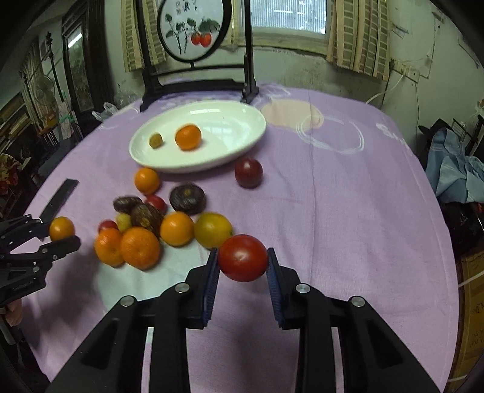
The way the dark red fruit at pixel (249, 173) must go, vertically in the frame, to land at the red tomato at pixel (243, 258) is down.
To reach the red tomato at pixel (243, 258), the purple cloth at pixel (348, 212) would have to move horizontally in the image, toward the left.
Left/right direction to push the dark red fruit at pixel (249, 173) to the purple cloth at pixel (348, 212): right.
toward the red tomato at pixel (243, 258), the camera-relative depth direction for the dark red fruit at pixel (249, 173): closer
